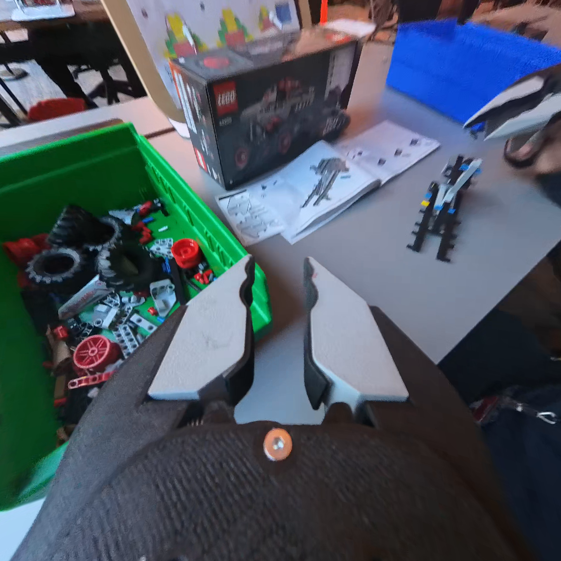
- Need to know if point (275, 95) is further from the camera than point (64, 19). Return a boolean.
- false
- Need to know if point (79, 273) is further from the camera than point (144, 33). Return a boolean.
- false
- Need to know if point (304, 91) is further from the camera than point (350, 285). Return a boolean.
- true
- Tell me the distance between the camera and point (228, 57). A rough figure will do.
- 12 inches
